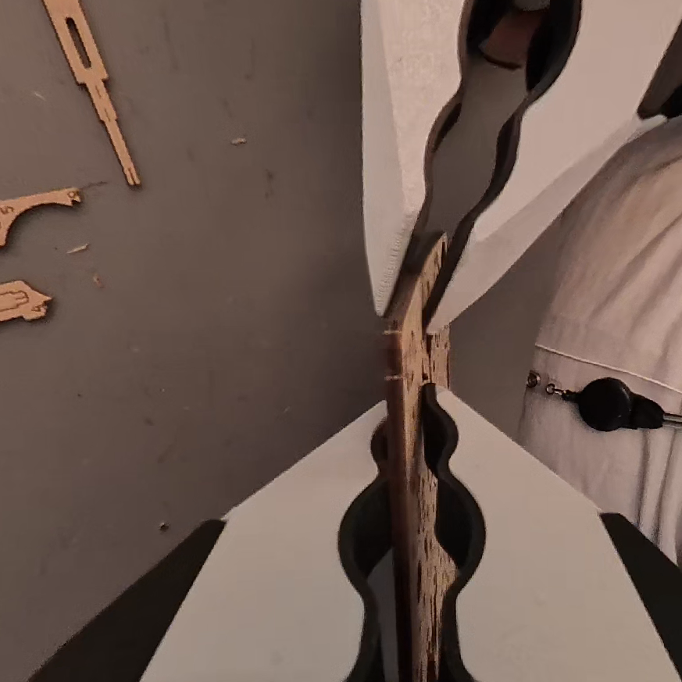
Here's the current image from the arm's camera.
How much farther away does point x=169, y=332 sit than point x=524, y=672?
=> around 148 millimetres
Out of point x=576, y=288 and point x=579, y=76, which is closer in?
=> point x=579, y=76
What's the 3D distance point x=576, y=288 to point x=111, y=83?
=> around 282 millimetres
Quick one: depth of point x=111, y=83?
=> around 197 millimetres
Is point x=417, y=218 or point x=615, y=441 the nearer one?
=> point x=417, y=218
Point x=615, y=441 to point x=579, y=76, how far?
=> around 279 millimetres
